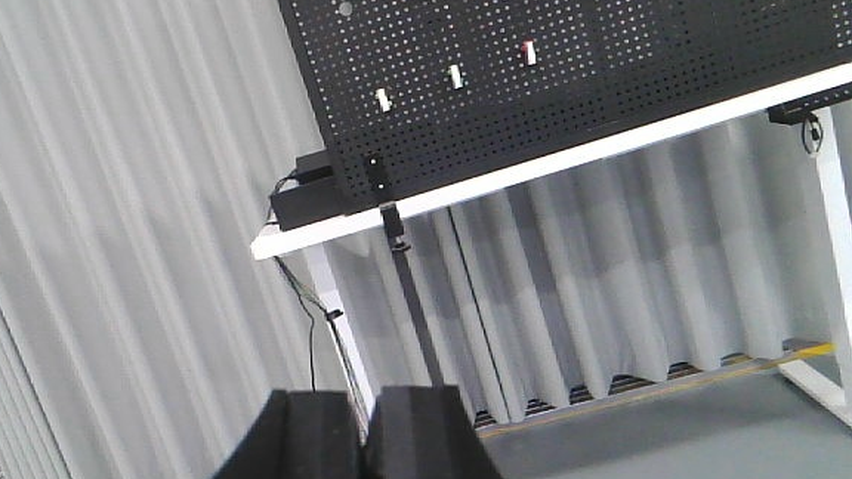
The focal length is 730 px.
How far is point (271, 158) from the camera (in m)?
2.038
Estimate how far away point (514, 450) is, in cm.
201.6
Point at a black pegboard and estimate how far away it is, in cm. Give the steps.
Pixel: (691, 21)
Endpoints: (302, 70), (817, 70)
Apparent size = 817 - 302 = 515 px
Physical size ≈ 85.1 cm
Distance from the camera = focal length * physical size / apparent size = 730 * 85.1 / 515 = 120.6 cm
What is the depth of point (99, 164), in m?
2.043
